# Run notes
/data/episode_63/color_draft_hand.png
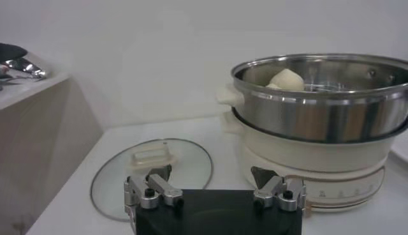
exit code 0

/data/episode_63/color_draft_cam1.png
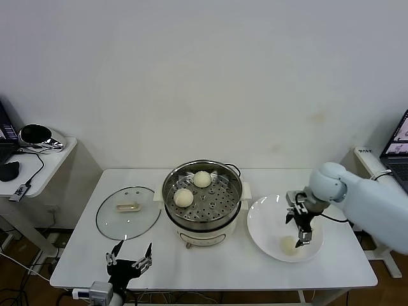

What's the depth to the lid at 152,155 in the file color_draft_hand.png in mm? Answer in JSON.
{"value_mm": 496}
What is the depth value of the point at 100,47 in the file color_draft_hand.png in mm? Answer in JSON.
{"value_mm": 629}
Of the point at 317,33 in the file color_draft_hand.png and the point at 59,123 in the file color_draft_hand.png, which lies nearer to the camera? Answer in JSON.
{"value": "point at 317,33 in the file color_draft_hand.png"}
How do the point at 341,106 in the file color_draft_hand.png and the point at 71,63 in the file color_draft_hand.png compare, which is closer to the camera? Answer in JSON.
{"value": "point at 341,106 in the file color_draft_hand.png"}
